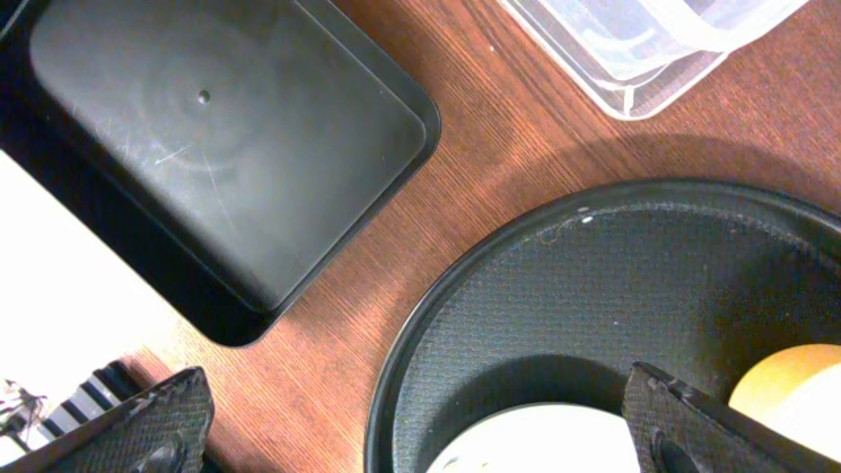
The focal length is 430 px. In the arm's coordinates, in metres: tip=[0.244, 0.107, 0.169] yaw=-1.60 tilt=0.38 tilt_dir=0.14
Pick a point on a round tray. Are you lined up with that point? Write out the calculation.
Round tray: at (670, 273)
Where the gripper would land: (439, 266)
Gap right in the picture ≈ 0.144 m
Gap up in the picture ≈ -0.002 m
Picture right, in the arm's axes = (cos(yaw), sin(yaw)) = (cos(-1.60), sin(-1.60)) = (-0.029, -1.000)
Picture up, in the arm's axes = (-sin(yaw), cos(yaw)) = (1.000, -0.029)
Move = gap right * picture right + gap up * picture up = 0.144 * (-0.029, -1.000) + (-0.002) * (1.000, -0.029) = (-0.006, -0.144) m
New position = tip + move = (0.244, 0.107) + (-0.006, -0.144) = (0.238, -0.037) m
Distance to move = sqrt((-0.006)^2 + (-0.144)^2) = 0.144 m
Lined up (within 0.02 m)? 0.144 >= 0.02, so no
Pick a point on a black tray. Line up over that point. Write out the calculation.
Black tray: at (238, 107)
Where the gripper would land: (439, 266)
Gap right in the picture ≈ -0.128 m
Gap up in the picture ≈ 0.100 m
Picture right, in the arm's axes = (cos(yaw), sin(yaw)) = (cos(-1.60), sin(-1.60)) = (-0.029, -1.000)
Picture up, in the arm's axes = (-sin(yaw), cos(yaw)) = (1.000, -0.029)
Move = gap right * picture right + gap up * picture up = -0.128 * (-0.029, -1.000) + 0.100 * (1.000, -0.029) = (0.104, 0.125) m
New position = tip + move = (0.244, 0.107) + (0.104, 0.125) = (0.348, 0.232) m
Distance to move = sqrt(0.104^2 + 0.125^2) = 0.163 m
Lined up already (within 0.02 m)? 0.163 >= 0.02, so no
